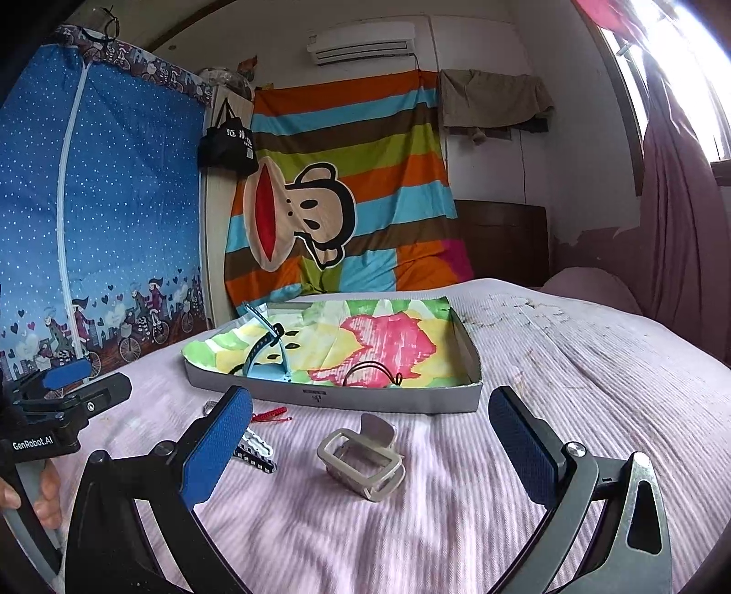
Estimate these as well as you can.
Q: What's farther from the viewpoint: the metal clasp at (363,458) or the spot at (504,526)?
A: metal clasp at (363,458)
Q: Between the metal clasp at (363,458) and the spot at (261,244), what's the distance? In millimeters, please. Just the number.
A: 1416
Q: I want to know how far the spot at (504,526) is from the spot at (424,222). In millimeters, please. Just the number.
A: 1512
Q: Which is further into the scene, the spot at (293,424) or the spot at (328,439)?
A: spot at (293,424)
